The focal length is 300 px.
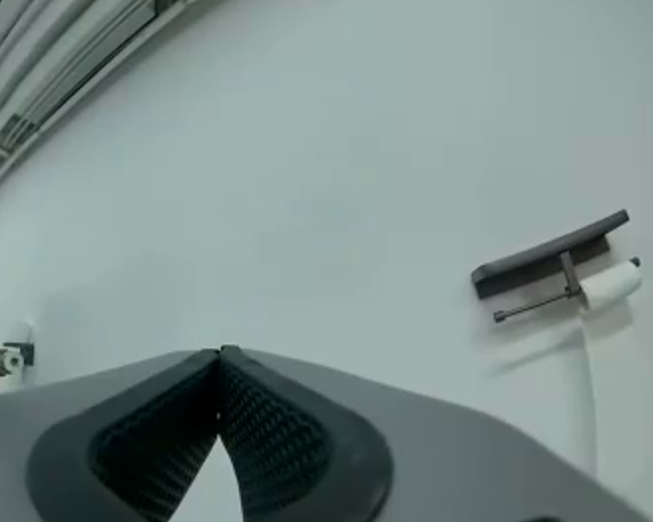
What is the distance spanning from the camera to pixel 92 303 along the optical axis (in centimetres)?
83.4

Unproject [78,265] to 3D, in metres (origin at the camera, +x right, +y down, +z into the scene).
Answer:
(-0.923, 0.061, 0.897)

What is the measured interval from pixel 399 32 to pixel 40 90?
1935 millimetres

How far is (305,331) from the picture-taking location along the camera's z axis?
646 mm

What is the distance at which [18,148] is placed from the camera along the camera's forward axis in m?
1.28

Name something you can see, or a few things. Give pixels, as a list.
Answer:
- roll [612, 285]
- holder [550, 252]

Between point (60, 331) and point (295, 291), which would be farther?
point (60, 331)

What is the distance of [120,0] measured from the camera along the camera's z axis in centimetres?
80.3

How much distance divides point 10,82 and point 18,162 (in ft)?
2.57

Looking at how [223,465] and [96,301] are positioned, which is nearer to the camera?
[223,465]

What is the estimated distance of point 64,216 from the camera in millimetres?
1002

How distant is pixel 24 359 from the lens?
854 millimetres

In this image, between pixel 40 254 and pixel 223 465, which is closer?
pixel 223 465

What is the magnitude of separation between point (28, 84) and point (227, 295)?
1712mm

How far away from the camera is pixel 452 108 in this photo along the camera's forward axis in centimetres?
65.2

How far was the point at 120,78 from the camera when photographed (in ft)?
3.68

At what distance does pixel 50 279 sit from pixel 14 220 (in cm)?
82.7

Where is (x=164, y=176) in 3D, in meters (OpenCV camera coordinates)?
(-0.524, -0.271, 0.859)
